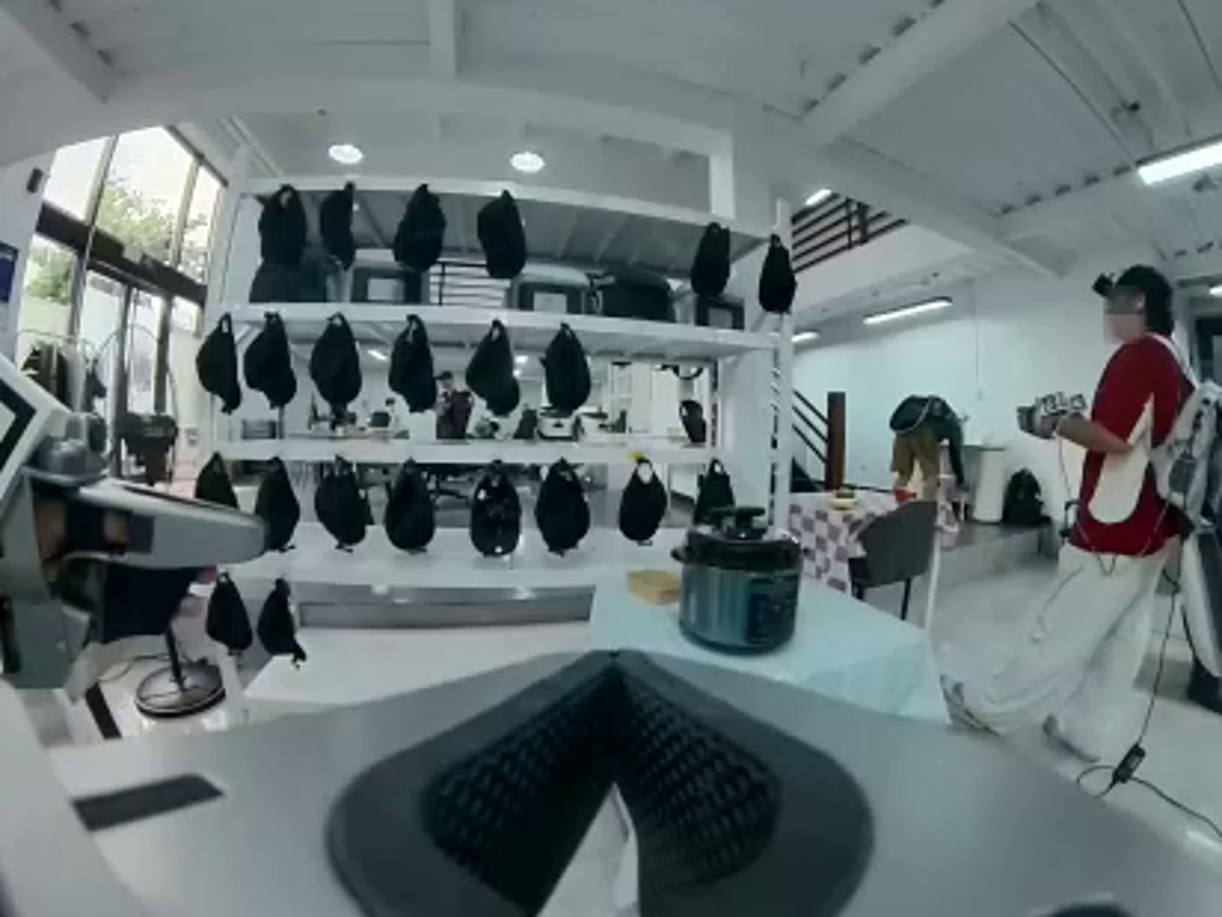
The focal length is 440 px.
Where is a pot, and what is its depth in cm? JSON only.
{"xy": [740, 565], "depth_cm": 82.3}
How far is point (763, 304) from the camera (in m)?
1.59
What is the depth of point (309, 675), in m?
1.36
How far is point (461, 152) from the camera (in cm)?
286.7
